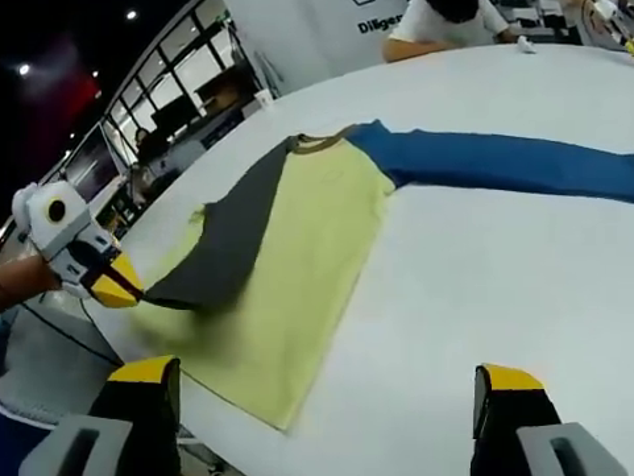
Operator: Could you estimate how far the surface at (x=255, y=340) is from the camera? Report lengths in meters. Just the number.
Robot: 0.222
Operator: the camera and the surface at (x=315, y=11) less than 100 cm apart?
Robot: Nope
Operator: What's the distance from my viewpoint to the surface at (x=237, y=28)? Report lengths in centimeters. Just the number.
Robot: 213.6
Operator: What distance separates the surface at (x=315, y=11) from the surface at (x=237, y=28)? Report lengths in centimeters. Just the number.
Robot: 79.6
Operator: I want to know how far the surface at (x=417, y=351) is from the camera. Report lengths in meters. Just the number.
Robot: 0.159
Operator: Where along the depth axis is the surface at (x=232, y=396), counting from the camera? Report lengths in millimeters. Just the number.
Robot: 187
